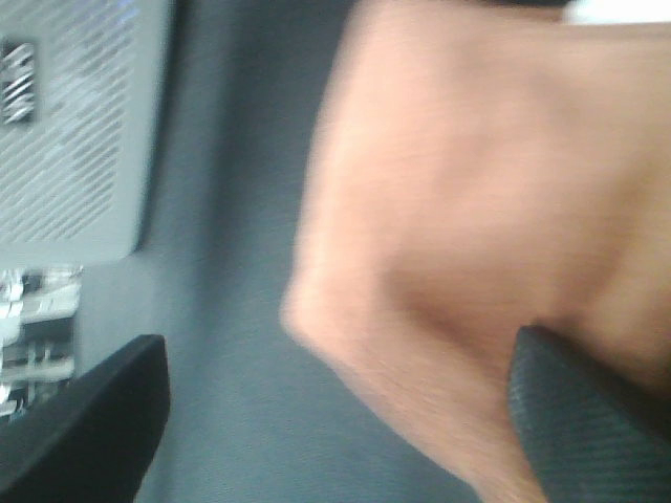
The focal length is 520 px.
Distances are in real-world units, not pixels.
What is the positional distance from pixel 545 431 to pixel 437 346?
0.136ft

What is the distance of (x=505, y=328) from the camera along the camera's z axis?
13.0 centimetres

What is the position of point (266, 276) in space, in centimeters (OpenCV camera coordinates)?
(-3.3, 2.0, 24.7)

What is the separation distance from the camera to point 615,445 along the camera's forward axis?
8.0 cm

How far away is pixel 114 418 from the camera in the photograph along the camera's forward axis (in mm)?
93

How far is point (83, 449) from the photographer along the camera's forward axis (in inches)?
3.24

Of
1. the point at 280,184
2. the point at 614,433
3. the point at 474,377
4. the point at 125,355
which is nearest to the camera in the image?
the point at 614,433

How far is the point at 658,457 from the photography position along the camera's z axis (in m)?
0.070

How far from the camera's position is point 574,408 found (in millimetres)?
93

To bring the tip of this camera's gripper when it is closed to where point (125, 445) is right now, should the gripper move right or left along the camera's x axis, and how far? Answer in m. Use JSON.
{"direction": "left", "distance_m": 0.039}

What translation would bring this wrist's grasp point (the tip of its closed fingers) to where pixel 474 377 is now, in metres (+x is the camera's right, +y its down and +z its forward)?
(0.035, 0.005, 0.013)

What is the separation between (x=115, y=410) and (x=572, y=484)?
0.082 meters

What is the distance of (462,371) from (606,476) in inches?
2.10

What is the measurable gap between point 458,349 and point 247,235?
147 mm

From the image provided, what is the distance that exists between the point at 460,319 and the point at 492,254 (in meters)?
0.019

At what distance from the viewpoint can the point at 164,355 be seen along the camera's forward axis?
0.115 m

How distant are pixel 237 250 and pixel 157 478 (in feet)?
0.638

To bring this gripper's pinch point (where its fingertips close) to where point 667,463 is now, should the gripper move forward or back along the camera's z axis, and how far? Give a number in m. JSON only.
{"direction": "back", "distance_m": 0.052}

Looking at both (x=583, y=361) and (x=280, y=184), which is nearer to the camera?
(x=583, y=361)

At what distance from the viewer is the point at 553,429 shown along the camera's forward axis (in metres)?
0.101

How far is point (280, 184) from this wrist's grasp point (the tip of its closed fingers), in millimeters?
130

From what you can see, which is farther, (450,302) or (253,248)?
(253,248)

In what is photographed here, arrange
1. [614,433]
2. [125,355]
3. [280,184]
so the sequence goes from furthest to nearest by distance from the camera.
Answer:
[280,184] > [125,355] > [614,433]

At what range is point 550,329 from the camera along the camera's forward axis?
0.397ft

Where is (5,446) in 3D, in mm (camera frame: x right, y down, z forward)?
(-46, 30, 74)

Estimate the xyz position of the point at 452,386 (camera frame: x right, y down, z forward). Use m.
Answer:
(0.030, 0.040, 0.137)

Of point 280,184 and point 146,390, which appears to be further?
point 280,184
